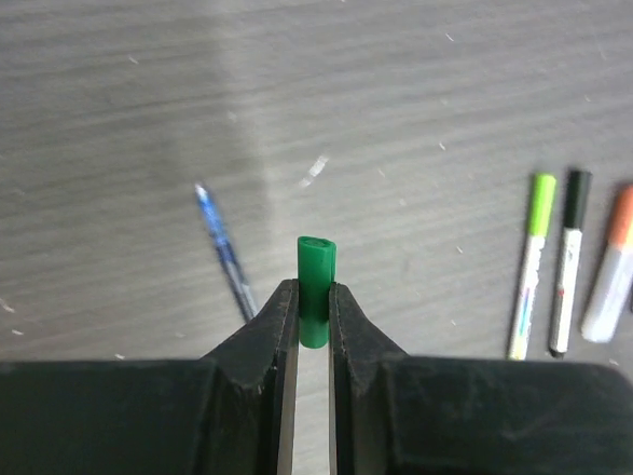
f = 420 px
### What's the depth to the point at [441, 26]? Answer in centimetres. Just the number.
24.6

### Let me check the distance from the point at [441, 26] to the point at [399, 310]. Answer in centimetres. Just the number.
17.7

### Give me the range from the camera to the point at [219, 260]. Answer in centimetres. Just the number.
24.7

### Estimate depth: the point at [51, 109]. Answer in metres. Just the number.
0.211

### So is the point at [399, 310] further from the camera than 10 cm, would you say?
Yes.

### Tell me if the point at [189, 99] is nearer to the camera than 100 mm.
No.

